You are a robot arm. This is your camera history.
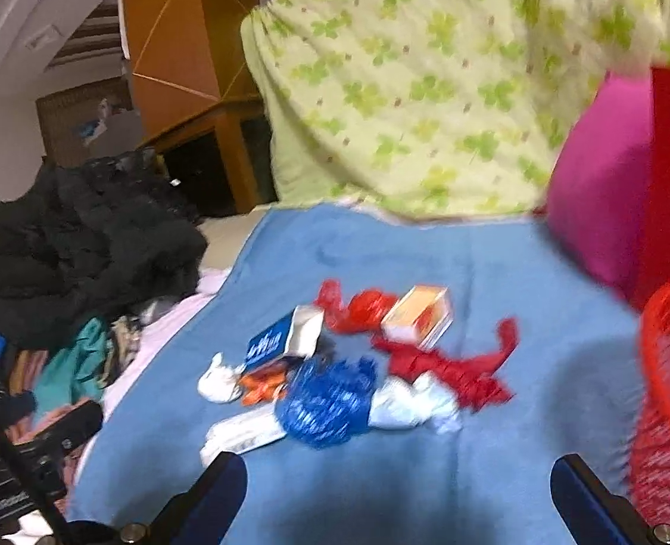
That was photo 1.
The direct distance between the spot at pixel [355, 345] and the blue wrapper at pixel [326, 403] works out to 6 in.
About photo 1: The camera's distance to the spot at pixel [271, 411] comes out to 13 in.
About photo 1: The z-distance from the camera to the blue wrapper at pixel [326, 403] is 12 in.
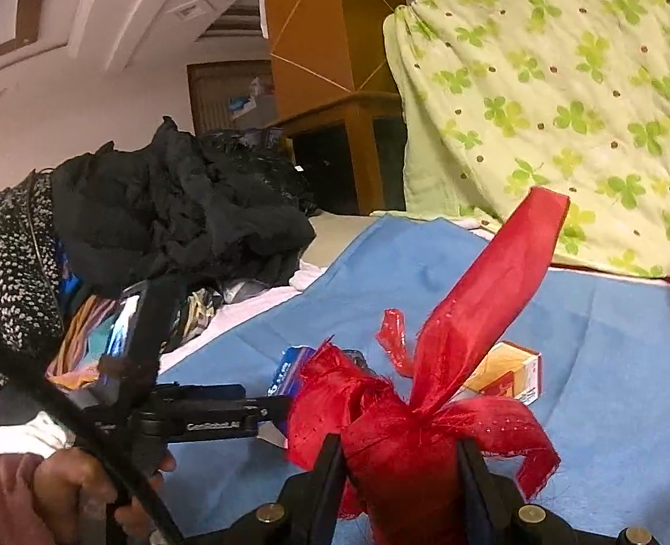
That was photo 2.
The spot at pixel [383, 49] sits 42 in from the camera.
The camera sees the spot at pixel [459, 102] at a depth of 36 in.
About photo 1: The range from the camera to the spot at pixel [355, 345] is 18 in.
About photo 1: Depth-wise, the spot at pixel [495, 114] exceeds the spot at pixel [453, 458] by 24 in.
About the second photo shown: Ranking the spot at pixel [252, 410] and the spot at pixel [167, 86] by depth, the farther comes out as the spot at pixel [167, 86].
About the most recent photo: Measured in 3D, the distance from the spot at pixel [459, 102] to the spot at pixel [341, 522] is 41 in.
